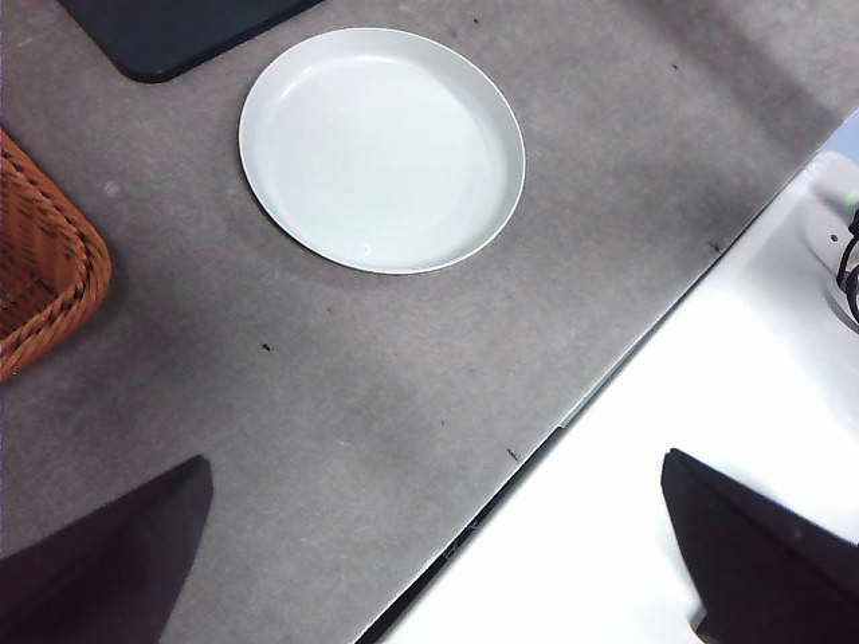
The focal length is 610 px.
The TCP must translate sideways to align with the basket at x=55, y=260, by 19.6 centimeters left.
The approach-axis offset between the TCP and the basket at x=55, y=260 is 19.8 centimeters.
